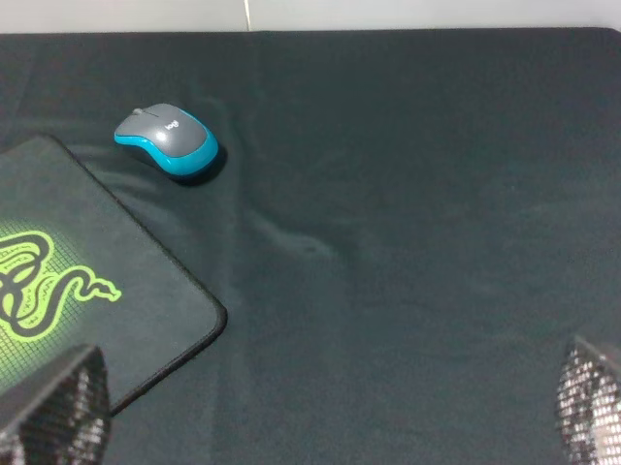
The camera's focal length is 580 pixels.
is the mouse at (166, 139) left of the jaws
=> yes
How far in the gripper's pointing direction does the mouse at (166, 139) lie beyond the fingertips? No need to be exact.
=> Still 14 in.
